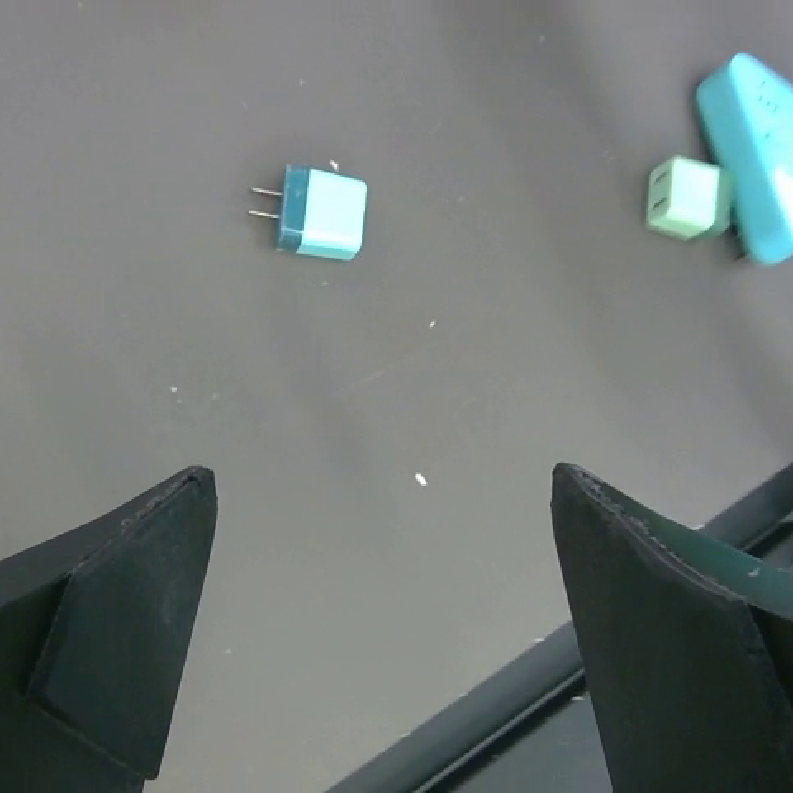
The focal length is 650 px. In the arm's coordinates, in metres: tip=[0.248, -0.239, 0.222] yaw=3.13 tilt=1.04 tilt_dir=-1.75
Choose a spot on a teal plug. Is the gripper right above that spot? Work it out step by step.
Teal plug: pixel (322, 205)
Going straight down, the gripper lands at: (282, 486)
Error right in the picture ≈ 0.015 m
Error up in the picture ≈ 0.146 m
Picture right, in the arm's axes = (cos(yaw), sin(yaw)) = (cos(3.13), sin(3.13)) = (-1.000, 0.012)
Picture up, in the arm's axes = (-sin(yaw), cos(yaw)) = (-0.012, -1.000)
Move = error right * picture right + error up * picture up = 0.015 * (-1.000, 0.012) + 0.146 * (-0.012, -1.000) = (-0.017, -0.146) m
New position = tip + move = (0.248, -0.239) + (-0.017, -0.146) = (0.231, -0.385) m
Length of the move = sqrt((-0.017)^2 + (-0.146)^2) = 0.147 m
Lined up (within 0.02 m)? 0.147 >= 0.02, so no
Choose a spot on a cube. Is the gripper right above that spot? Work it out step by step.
Cube: pixel (689, 190)
Going straight down, the gripper lands at: (282, 486)
Error right in the picture ≈ 0.245 m
Error up in the picture ≈ 0.181 m
Picture right, in the arm's axes = (cos(yaw), sin(yaw)) = (cos(3.13), sin(3.13)) = (-1.000, 0.012)
Picture up, in the arm's axes = (-sin(yaw), cos(yaw)) = (-0.012, -1.000)
Move = error right * picture right + error up * picture up = 0.245 * (-1.000, 0.012) + 0.181 * (-0.012, -1.000) = (-0.247, -0.178) m
New position = tip + move = (0.248, -0.239) + (-0.247, -0.178) = (0.001, -0.417) m
Length of the move = sqrt((-0.247)^2 + (-0.178)^2) = 0.304 m
Lined up (within 0.02 m)? 0.304 >= 0.02, so no
